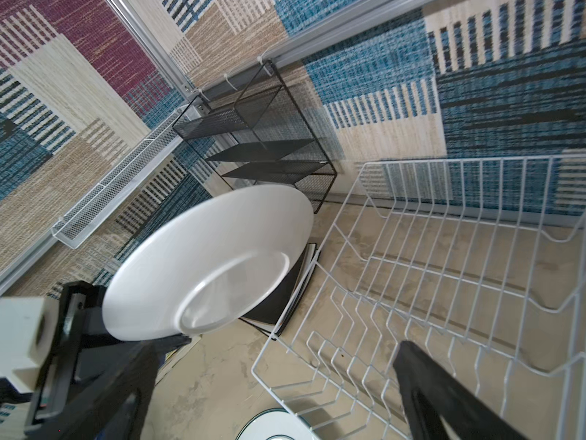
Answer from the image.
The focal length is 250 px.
Give me the range from the camera to the surface at x=61, y=36. (Unit: mm) Roughly is fine. Reply in plain English.
The range from the camera to the surface at x=61, y=36 is 533 millimeters.
Is the surface at x=203, y=31 in excess of 230 millimeters from the lens?
Yep.
At what distance from the camera does the surface at x=287, y=120 appear, in mm? Roughly is fine. Reply in plain English.
In this image, the depth of the surface at x=287, y=120 is roughly 632 millimeters.
Estimate the distance from the camera to the surface at x=54, y=394. (Unit: mm) Roughly is fine. Reply in plain English.
By my estimate, the surface at x=54, y=394 is 168 millimeters from the camera.
